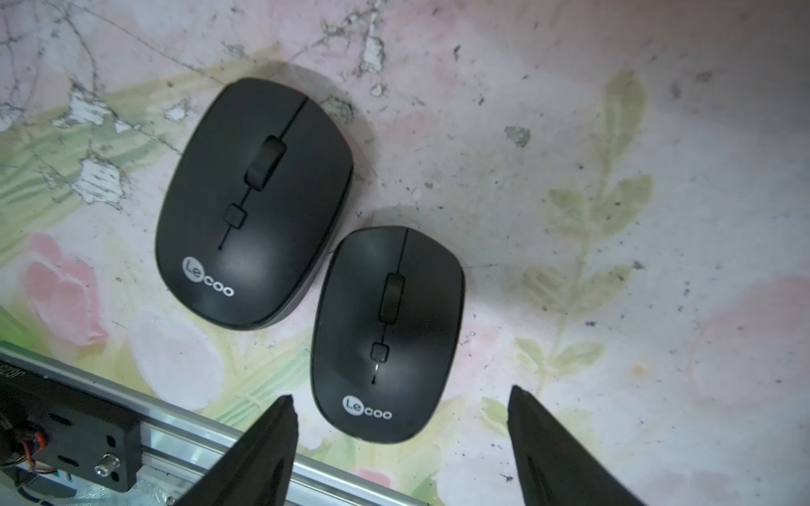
Operator: Needed: the hand-frame displacement taking the fingertips to the black mouse at pixel (257, 192).
[A] left: 49 mm / down: 61 mm / forward: 30 mm
[B] left: 49 mm / up: 61 mm / forward: 30 mm
[C] right: 49 mm / up: 61 mm / forward: 30 mm
[D] right: 49 mm / down: 61 mm / forward: 30 mm
Robot: B
